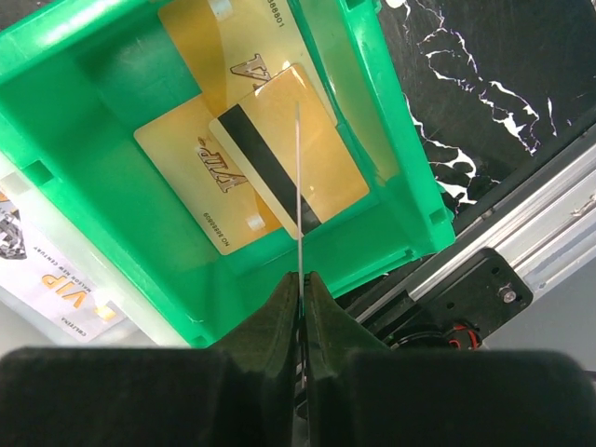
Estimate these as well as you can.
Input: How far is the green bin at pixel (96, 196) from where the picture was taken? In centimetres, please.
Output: The camera is 14.3 centimetres from the green bin at pixel (96, 196).
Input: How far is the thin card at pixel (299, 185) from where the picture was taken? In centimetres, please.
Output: The camera is 22.0 centimetres from the thin card at pixel (299, 185).
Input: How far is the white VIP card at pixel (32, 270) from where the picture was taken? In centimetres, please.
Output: The camera is 22.5 centimetres from the white VIP card at pixel (32, 270).
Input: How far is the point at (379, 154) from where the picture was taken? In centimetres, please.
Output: The camera is 18.3 centimetres from the point at (379, 154).
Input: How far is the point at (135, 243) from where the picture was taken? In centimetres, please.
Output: The camera is 15.3 centimetres from the point at (135, 243).
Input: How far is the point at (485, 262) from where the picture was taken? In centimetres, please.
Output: The camera is 28.4 centimetres from the point at (485, 262).
